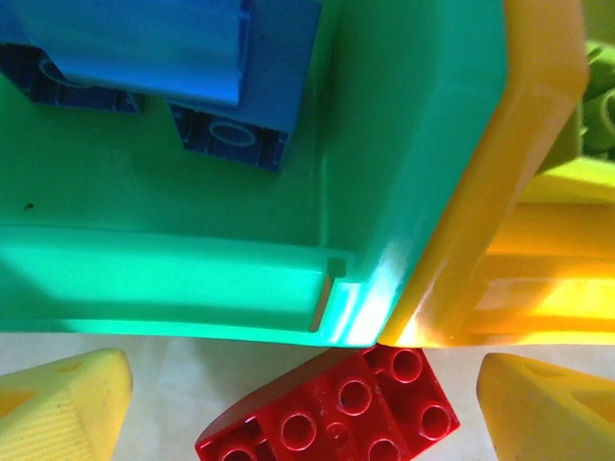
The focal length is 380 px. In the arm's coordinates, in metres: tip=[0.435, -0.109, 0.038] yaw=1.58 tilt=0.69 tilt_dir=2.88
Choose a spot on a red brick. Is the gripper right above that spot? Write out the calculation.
Red brick: pixel (336, 418)
Spot straight below the gripper: (294, 364)
Gap right in the image: about 0.009 m
Gap up in the image: about -0.012 m
Image right, in the arm's axes = (cos(yaw), sin(yaw)) = (cos(1.58), sin(1.58)) = (-0.009, 1.000)
Image up, in the arm's axes = (-sin(yaw), cos(yaw)) = (-1.000, -0.009)
Move = gap right * image right + gap up * image up = 0.009 * (-0.009, 1.000) + (-0.012) * (-1.000, -0.009) = (0.012, 0.009) m
Target = tip + move = (0.435, -0.109) + (0.012, 0.009) = (0.447, -0.100) m
Distance to move = sqrt(0.012^2 + 0.009^2) = 0.015 m
Lined up (within 0.02 m)? 0.015 < 0.02, so yes
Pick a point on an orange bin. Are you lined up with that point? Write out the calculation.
Orange bin: pixel (502, 149)
Spot straight below the gripper: (294, 364)
Gap right in the image: about 0.017 m
Gap up in the image: about 0.038 m
Image right, in the arm's axes = (cos(yaw), sin(yaw)) = (cos(1.58), sin(1.58)) = (-0.009, 1.000)
Image up, in the arm's axes = (-sin(yaw), cos(yaw)) = (-1.000, -0.009)
Move = gap right * image right + gap up * image up = 0.017 * (-0.009, 1.000) + 0.038 * (-1.000, -0.009) = (-0.038, 0.017) m
Target = tip + move = (0.435, -0.109) + (-0.038, 0.017) = (0.397, -0.092) m
Distance to move = sqrt((-0.038)^2 + 0.017^2) = 0.042 m
Lined up (within 0.02 m)? 0.042 >= 0.02, so no
